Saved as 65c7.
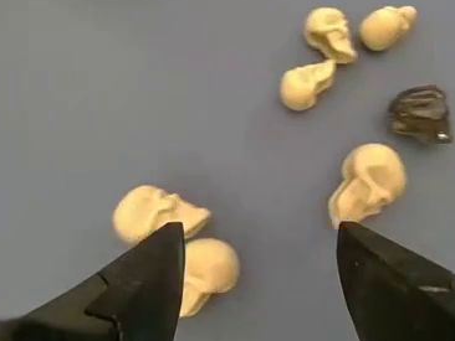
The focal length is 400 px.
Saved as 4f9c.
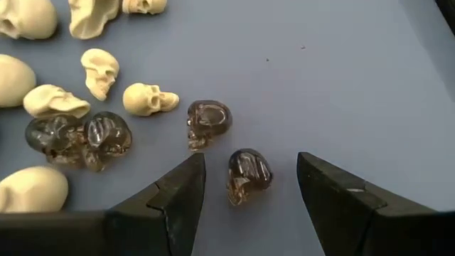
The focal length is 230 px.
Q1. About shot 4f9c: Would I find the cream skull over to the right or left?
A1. left

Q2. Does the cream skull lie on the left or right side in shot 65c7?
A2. right

